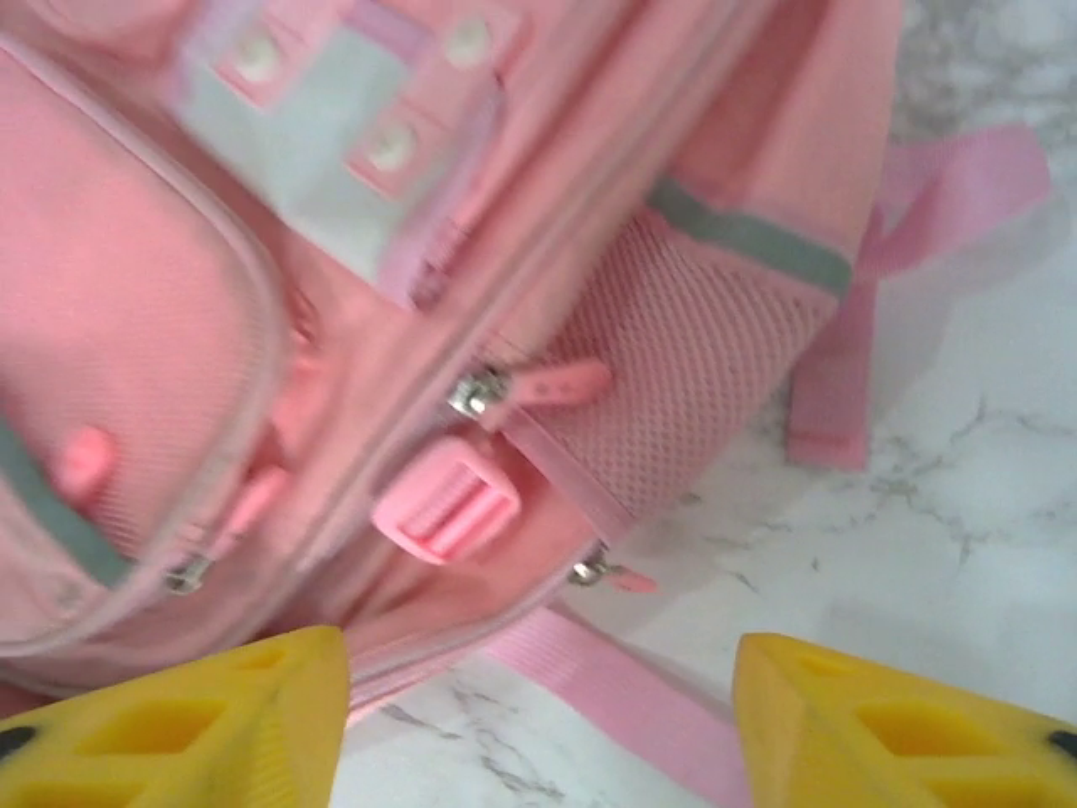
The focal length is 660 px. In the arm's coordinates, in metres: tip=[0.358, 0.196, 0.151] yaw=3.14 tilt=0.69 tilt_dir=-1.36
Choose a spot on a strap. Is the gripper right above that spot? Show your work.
Strap: at (647, 707)
Spot straight below the gripper: (615, 612)
Gap right in the picture ≈ 0.010 m
Gap up in the picture ≈ -0.030 m
Picture right, in the arm's axes = (cos(yaw), sin(yaw)) = (cos(3.14), sin(3.14)) = (-1.000, 0.002)
Picture up, in the arm's axes = (-sin(yaw), cos(yaw)) = (-0.002, -1.000)
Move = gap right × picture right + gap up × picture up = 0.010 × (-1.000, 0.002) + (-0.030) × (-0.002, -1.000) = (-0.010, 0.030) m
New position = tip + move = (0.358, 0.196) + (-0.010, 0.030) = (0.348, 0.226) m
Distance to move = √((-0.010)² + 0.030²) = 0.032 m
Lined up (within 0.02 m)? 0.032 ≥ 0.02, so no
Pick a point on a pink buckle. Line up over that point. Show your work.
Pink buckle: at (445, 505)
Spot straight below the gripper: (615, 612)
Gap right in the picture ≈ -0.039 m
Gap up in the picture ≈ 0.031 m
Picture right, in the arm's axes = (cos(yaw), sin(yaw)) = (cos(3.14), sin(3.14)) = (-1.000, 0.002)
Picture up, in the arm's axes = (-sin(yaw), cos(yaw)) = (-0.002, -1.000)
Move = gap right × picture right + gap up × picture up = -0.039 × (-1.000, 0.002) + 0.031 × (-0.002, -1.000) = (0.039, -0.031) m
New position = tip + move = (0.358, 0.196) + (0.039, -0.031) = (0.397, 0.165) m
Distance to move = √(0.039² + (-0.031)²) = 0.050 m
Lined up to begin with (within 0.02 m)? 0.050 ≥ 0.02, so no
